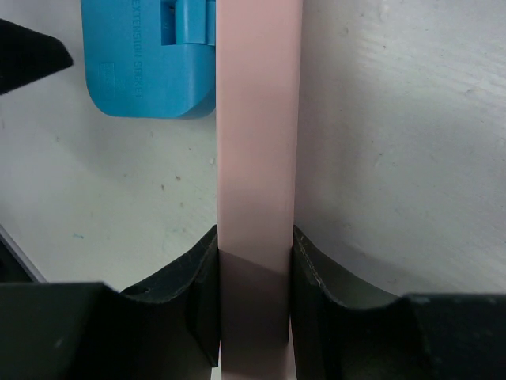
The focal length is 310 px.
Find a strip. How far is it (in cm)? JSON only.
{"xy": [257, 32], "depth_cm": 9.6}
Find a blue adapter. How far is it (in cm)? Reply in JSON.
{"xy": [150, 51], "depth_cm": 11.0}
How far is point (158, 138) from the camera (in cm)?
18.9
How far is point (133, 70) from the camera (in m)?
0.115
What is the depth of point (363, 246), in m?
0.135
